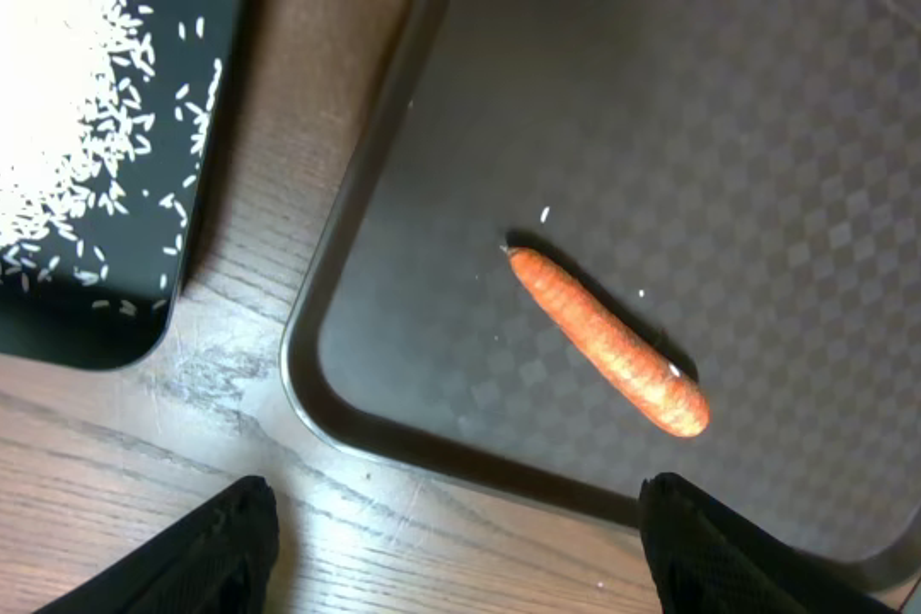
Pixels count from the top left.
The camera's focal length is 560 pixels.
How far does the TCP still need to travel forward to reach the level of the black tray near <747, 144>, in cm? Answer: around 19.7 centimetres
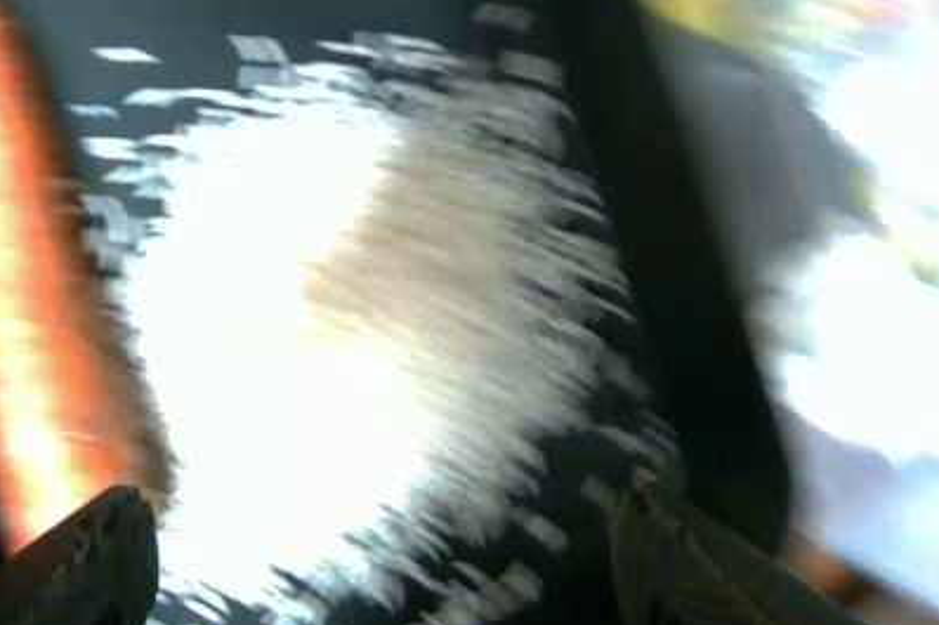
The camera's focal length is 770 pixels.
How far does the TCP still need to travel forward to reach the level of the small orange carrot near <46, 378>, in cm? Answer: around 6.1 centimetres
